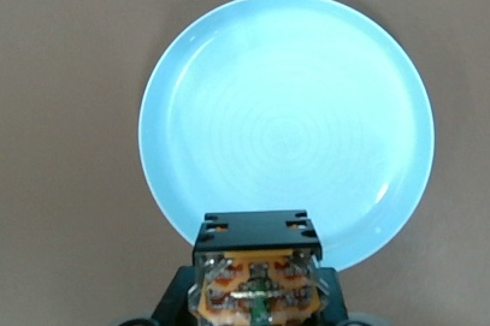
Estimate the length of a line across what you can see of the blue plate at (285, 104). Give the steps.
Physical span ≈ 18.3 cm
Opposite edges: (143, 99), (433, 151)
Span in the image = √((433 - 143)² + (151 - 99)²) = 295 px
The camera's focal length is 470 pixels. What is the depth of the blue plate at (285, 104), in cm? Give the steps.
Distance = focal length × physical span / span in the image = 470 × 18.3 / 295 = 29.2 cm
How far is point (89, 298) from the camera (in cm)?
35.1
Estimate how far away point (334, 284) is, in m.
0.147
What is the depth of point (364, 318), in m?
0.120
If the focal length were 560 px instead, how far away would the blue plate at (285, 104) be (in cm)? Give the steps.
Distance = focal length × physical span / span in the image = 560 × 18.3 / 295 = 34.7 cm
